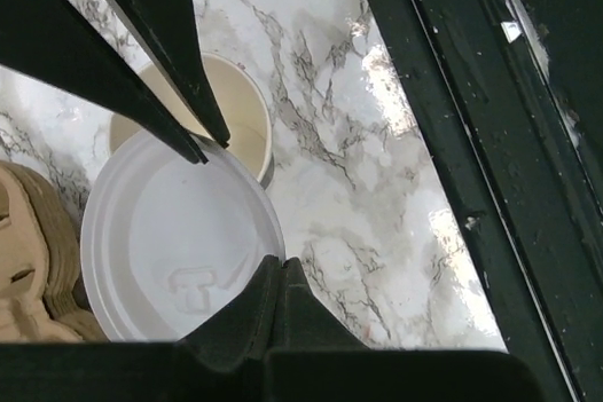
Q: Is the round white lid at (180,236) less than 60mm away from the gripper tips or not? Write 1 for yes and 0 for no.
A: 1
